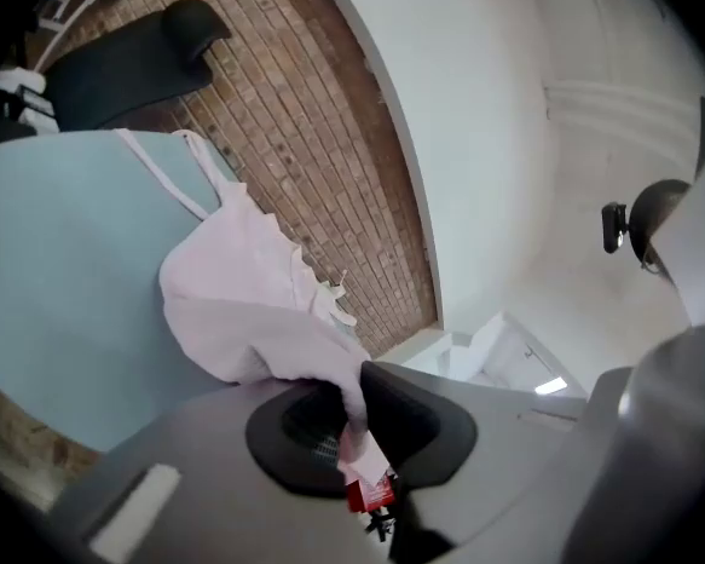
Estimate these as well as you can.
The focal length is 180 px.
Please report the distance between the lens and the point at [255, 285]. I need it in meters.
It's roughly 0.371 m from the lens.
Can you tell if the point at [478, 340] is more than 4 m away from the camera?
No
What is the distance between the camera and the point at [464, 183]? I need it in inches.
Its depth is about 30.8 in.
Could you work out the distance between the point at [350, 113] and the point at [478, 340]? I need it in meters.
It comes to 2.365 m.
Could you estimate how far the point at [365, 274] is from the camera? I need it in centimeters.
Its depth is about 110.6 cm.
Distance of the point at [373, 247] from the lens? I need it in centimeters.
The camera is 100.8 cm from the point at [373, 247].
